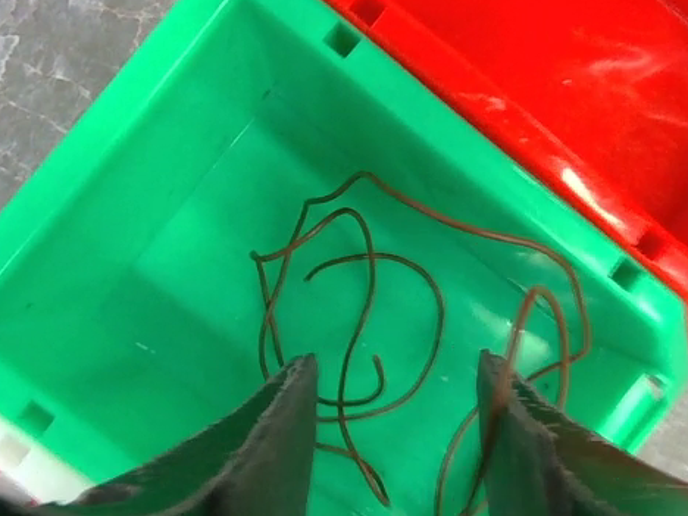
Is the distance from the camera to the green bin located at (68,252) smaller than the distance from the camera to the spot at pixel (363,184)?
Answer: Yes.
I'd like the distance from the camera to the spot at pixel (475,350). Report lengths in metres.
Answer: About 0.226 m.
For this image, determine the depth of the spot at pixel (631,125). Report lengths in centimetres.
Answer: About 22.9 cm.
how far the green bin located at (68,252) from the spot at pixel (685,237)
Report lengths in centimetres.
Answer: About 19.4 cm.
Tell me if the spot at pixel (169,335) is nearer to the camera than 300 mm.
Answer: Yes.
